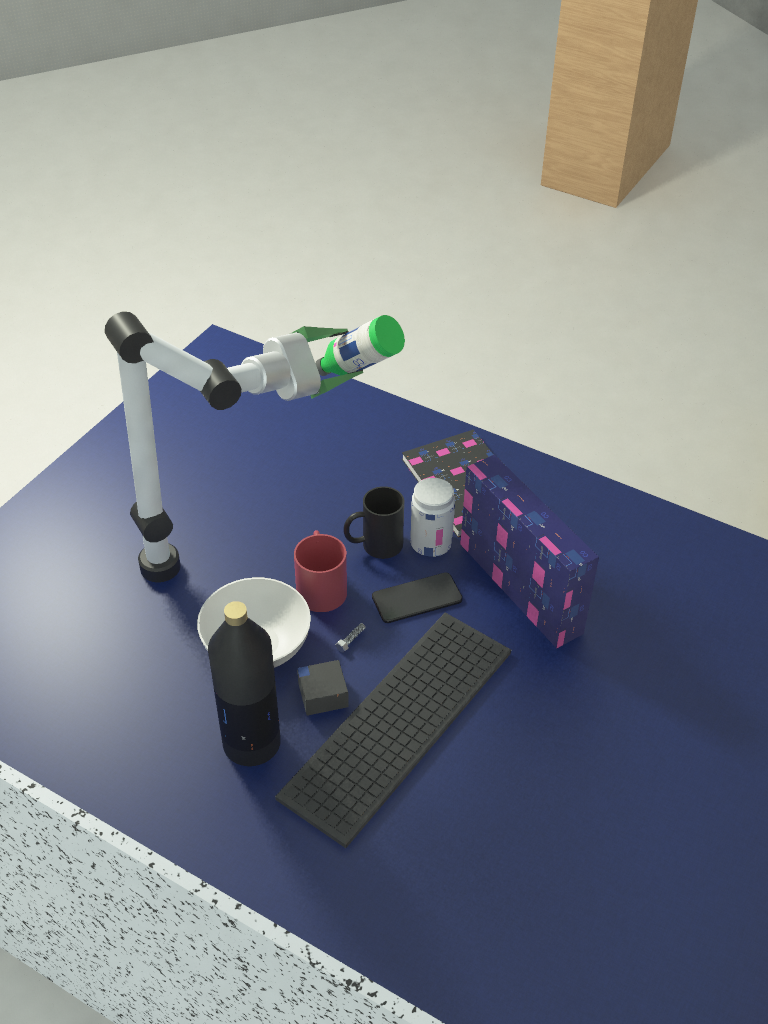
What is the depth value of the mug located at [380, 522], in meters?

The camera sees the mug located at [380, 522] at a depth of 2.03 m.

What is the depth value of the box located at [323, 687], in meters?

The camera sees the box located at [323, 687] at a depth of 1.85 m.

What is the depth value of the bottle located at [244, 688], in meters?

The camera sees the bottle located at [244, 688] at a depth of 1.66 m.

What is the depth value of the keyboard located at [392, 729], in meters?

The camera sees the keyboard located at [392, 729] at a depth of 1.83 m.

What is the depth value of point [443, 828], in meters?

The camera sees point [443, 828] at a depth of 1.73 m.

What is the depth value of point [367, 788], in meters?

The camera sees point [367, 788] at a depth of 1.75 m.

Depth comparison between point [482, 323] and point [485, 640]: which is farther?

Of the two, point [482, 323] and point [485, 640], the farther is point [482, 323].

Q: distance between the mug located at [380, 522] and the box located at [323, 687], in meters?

The box located at [323, 687] lies at a distance from the mug located at [380, 522] of about 0.32 m.

